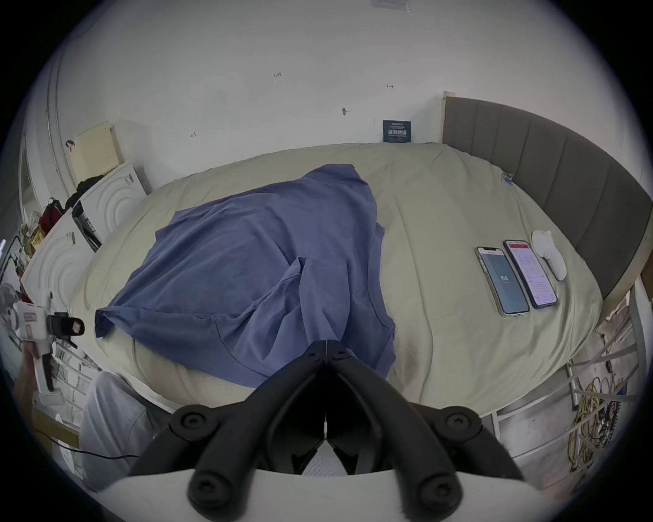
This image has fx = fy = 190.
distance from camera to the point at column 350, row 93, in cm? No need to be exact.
80
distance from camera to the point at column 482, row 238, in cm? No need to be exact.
31
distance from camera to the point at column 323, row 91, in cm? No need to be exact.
79
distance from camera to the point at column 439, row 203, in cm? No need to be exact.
39
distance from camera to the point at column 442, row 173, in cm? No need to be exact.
51
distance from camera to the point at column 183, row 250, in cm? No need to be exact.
37
